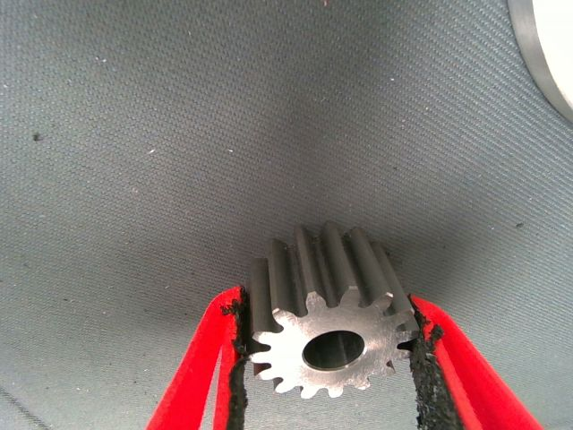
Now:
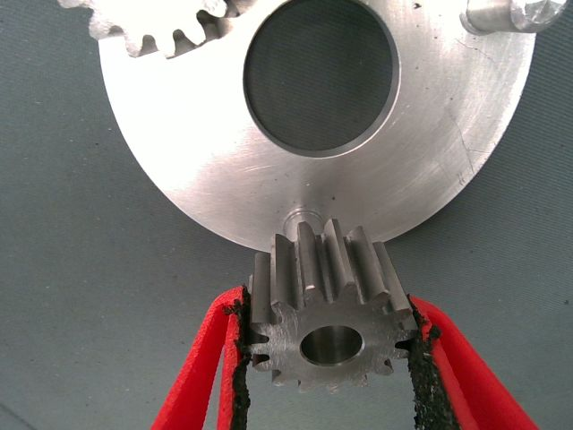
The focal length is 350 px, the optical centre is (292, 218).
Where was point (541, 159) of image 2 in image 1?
out of view
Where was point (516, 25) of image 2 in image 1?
out of view
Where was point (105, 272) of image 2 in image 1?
[277, 141]
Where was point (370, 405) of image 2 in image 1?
hidden
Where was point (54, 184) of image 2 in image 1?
out of view
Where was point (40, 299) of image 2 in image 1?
[128, 180]
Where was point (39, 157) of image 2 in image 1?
out of view
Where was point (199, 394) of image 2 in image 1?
on the gripper
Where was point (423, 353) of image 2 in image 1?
on the gripper
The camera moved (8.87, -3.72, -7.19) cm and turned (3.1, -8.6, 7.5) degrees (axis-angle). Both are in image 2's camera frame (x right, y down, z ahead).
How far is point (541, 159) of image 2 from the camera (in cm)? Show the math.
Match in image 1: out of view, so can't triangulate
Estimated depth ≈ 13.8 cm
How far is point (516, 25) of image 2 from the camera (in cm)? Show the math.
Match in image 1: out of view, so can't triangulate
Estimated depth ≈ 8.6 cm
